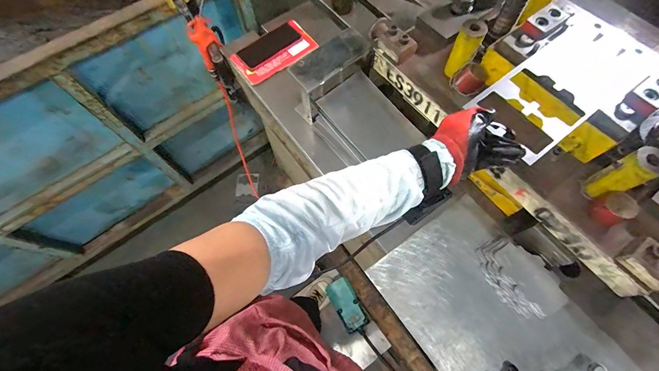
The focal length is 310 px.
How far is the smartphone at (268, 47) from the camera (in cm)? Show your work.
Edge pixels: (243, 61), (294, 29)
Real size across the view ≈ 15.1 cm
Size in pixels = √((294 - 243)² + (61 - 29)²) = 60 px
Distance from the camera = focal length · real size / size in pixels = 310 · 15.1 / 60 = 78.0 cm
